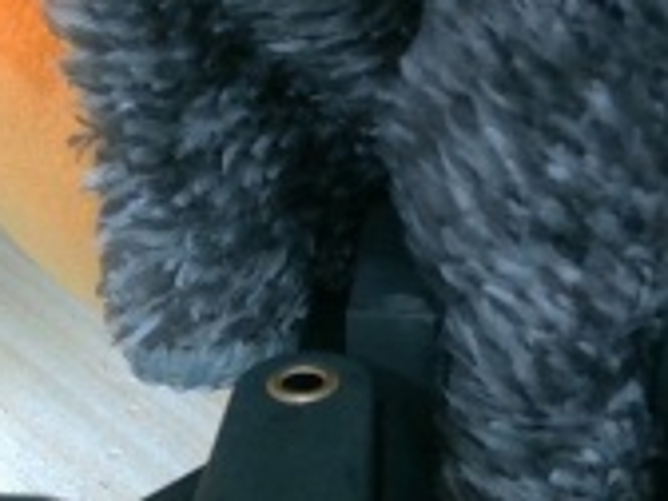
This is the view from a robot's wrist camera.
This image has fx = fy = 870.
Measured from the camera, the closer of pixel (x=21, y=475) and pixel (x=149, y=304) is pixel (x=149, y=304).
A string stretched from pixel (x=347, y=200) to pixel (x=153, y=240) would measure 2.1 cm.
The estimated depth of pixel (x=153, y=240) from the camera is 8.8 cm.
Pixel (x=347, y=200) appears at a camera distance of 9.4 cm.
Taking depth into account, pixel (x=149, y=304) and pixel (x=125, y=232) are 0.8 cm apart.
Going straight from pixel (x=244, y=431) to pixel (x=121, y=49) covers 3.4 cm.
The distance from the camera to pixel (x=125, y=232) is 8.8 cm.
